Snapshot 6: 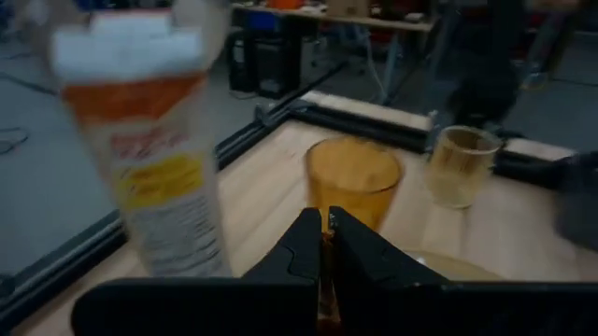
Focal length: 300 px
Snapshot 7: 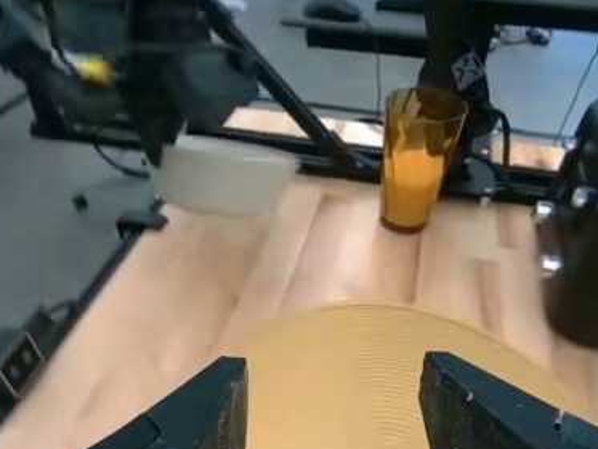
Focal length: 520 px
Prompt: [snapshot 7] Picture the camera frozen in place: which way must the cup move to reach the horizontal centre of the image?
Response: Left

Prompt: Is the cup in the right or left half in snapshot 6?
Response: Right

